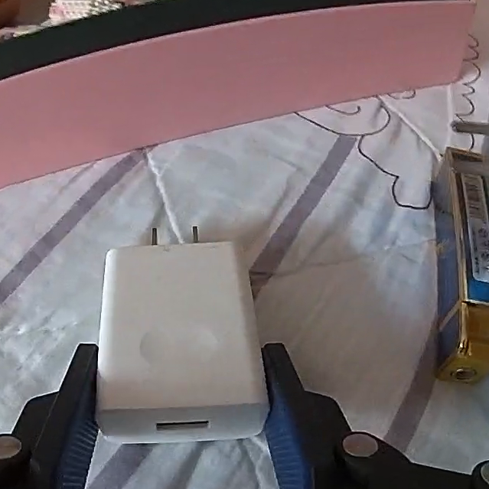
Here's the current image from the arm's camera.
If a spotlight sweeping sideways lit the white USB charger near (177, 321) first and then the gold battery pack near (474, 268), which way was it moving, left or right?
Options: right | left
right
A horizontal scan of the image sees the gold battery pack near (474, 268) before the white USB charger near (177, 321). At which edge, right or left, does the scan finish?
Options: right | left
left
